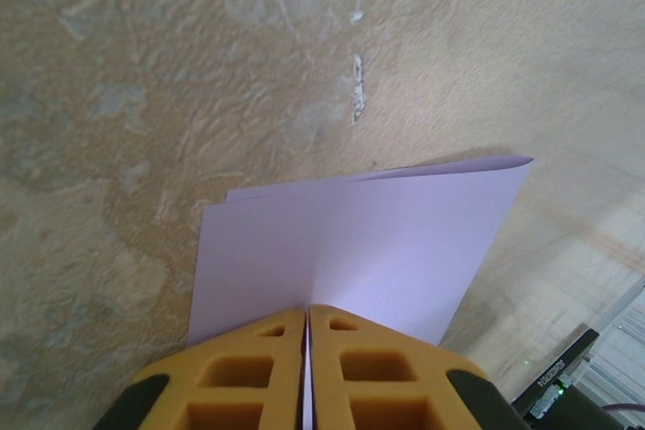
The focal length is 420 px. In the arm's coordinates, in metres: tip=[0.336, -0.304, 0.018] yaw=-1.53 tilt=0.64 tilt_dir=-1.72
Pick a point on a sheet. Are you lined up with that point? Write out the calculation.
Sheet: at (358, 244)
Where the gripper would land, going straight down: (302, 322)
Offset right in the picture ≈ 0.014 m
Offset up in the picture ≈ 0.017 m
Picture right, in the arm's axes = (cos(yaw), sin(yaw)) = (cos(-1.53), sin(-1.53)) = (0.041, -0.999)
Picture up, in the arm's axes = (-sin(yaw), cos(yaw)) = (0.999, 0.041)
Move = offset right × picture right + offset up × picture up = 0.014 × (0.041, -0.999) + 0.017 × (0.999, 0.041) = (0.018, -0.013) m
Goal = tip + move = (0.336, -0.304) + (0.018, -0.013) = (0.354, -0.317) m
Length of the move = √(0.018² + (-0.013)²) = 0.022 m
Lined up (within 0.02 m)? 0.022 ≥ 0.02, so no
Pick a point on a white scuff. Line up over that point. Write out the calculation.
White scuff: at (357, 89)
Where the gripper would land, going straight down: (302, 322)
Offset right in the picture ≈ 0.009 m
Offset up in the picture ≈ 0.054 m
Picture right, in the arm's axes = (cos(yaw), sin(yaw)) = (cos(-1.53), sin(-1.53)) = (0.041, -0.999)
Picture up, in the arm's axes = (-sin(yaw), cos(yaw)) = (0.999, 0.041)
Move = offset right × picture right + offset up × picture up = 0.009 × (0.041, -0.999) + 0.054 × (0.999, 0.041) = (0.054, -0.007) m
Goal = tip + move = (0.336, -0.304) + (0.054, -0.007) = (0.390, -0.311) m
Length of the move = √(0.054² + (-0.007)²) = 0.054 m
Lined up to begin with (within 0.02 m)? 0.054 ≥ 0.02, so no
